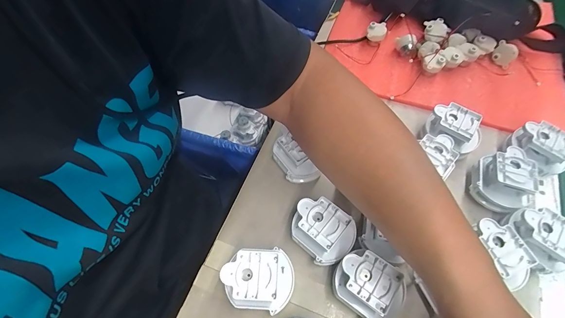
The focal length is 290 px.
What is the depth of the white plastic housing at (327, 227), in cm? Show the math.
Opposite edges: (323, 196), (323, 265)
Real size ≈ 7.8 cm
Apparent size = 265 − 196 = 69 px
Distance = focal length × real size / apparent size = 290 × 7.8 / 69 = 32.8 cm
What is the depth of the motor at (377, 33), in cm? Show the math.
Opposite edges: (366, 30), (387, 30)
Real size ≈ 3.5 cm
Apparent size = 387 − 366 = 21 px
Distance = focal length × real size / apparent size = 290 × 3.5 / 21 = 48.3 cm
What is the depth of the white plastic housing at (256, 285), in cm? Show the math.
Opposite edges: (219, 278), (294, 278)
Real size ≈ 7.8 cm
Apparent size = 294 − 219 = 75 px
Distance = focal length × real size / apparent size = 290 × 7.8 / 75 = 30.2 cm
